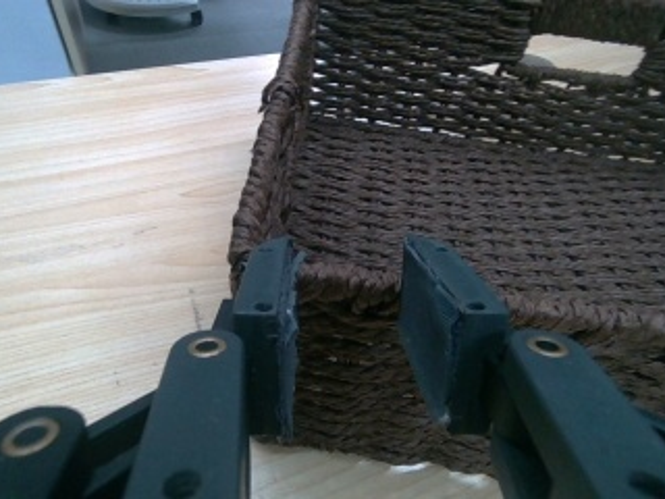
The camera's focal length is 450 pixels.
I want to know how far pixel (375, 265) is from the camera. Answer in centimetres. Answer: 25.5 cm.
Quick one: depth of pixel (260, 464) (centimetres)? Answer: 19.4 cm.
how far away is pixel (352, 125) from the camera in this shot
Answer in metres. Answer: 0.340 m.
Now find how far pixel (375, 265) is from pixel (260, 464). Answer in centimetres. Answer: 11.8 cm.
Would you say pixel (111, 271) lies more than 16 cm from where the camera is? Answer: Yes.
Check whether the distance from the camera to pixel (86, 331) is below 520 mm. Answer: Yes.
